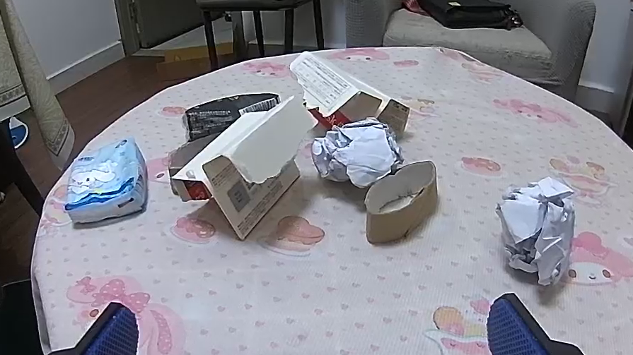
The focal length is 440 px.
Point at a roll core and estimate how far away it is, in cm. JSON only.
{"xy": [402, 203], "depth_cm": 23.6}
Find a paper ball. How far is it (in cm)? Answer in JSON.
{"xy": [357, 152], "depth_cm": 25.9}
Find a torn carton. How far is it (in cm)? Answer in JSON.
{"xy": [253, 166], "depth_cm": 22.9}
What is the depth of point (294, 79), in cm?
45.6
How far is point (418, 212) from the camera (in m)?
0.245
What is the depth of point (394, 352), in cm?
18.1
